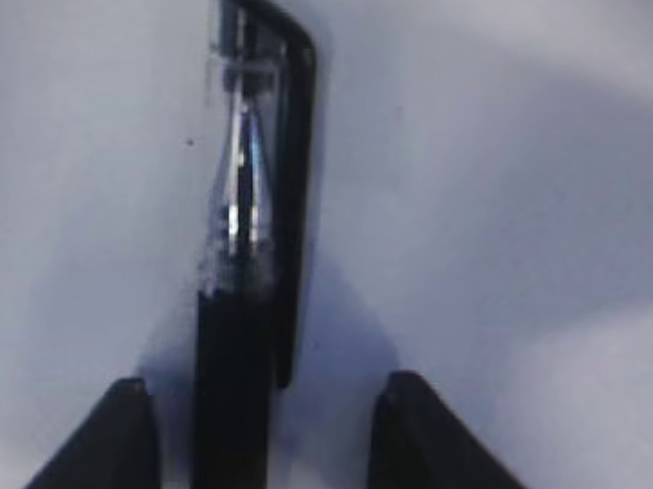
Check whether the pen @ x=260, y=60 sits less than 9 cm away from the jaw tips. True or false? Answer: true
